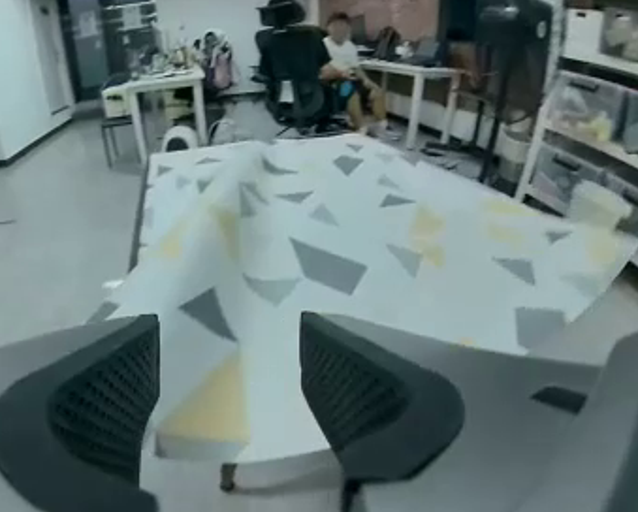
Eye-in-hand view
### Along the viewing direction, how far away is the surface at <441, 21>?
Roughly 2.11 m.

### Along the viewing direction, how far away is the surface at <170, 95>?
Roughly 3.21 m.

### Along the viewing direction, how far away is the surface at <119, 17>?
Roughly 2.96 m.

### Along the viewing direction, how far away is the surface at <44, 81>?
Roughly 2.38 m.

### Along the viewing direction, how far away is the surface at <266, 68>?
Roughly 1.80 m.

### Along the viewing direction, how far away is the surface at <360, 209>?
Roughly 0.51 m.

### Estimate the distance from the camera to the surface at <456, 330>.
Roughly 0.32 m.

